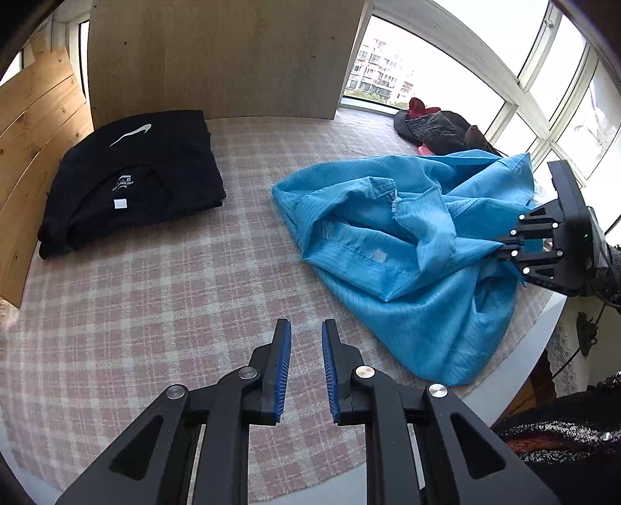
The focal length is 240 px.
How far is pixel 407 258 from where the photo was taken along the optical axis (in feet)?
0.786

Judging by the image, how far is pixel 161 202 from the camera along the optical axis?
22.6 cm

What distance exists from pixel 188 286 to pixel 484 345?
32.7 centimetres

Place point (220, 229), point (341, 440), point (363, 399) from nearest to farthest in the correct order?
point (363, 399), point (341, 440), point (220, 229)

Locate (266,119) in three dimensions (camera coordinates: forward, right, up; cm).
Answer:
(43.2, -8.6, 29.6)

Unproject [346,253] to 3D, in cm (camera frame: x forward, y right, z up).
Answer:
(25.2, 4.1, 0.8)

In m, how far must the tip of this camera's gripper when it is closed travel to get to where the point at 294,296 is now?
0.109

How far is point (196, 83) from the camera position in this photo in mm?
326

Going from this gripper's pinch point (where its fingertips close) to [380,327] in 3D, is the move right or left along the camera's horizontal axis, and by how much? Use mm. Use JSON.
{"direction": "right", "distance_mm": 73}

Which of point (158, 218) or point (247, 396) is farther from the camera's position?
point (158, 218)

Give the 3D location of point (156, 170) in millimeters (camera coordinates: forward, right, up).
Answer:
(236, -186, 113)

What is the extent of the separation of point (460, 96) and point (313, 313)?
99.5 centimetres

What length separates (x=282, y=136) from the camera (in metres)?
0.401

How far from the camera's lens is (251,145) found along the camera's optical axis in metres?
0.367

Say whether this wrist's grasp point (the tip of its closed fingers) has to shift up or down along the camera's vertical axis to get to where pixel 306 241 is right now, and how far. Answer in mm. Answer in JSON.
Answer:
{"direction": "up", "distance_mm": 56}

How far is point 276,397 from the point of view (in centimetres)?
6.6

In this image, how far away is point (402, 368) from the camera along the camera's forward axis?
8.69 inches

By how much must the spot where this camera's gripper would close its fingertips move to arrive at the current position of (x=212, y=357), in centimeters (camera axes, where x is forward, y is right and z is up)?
(5.8, -8.5, -5.1)

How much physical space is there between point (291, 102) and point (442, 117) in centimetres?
39.0

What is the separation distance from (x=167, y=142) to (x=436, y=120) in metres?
0.610

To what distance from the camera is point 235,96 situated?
38.1 cm

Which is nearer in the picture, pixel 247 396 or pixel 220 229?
pixel 247 396

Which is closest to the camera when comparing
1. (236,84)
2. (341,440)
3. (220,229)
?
(341,440)

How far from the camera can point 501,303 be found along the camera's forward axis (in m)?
0.205

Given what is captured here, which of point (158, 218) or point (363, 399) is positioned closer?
point (363, 399)

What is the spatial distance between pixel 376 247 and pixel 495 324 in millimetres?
168

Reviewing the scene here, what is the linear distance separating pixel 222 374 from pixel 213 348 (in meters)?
0.025
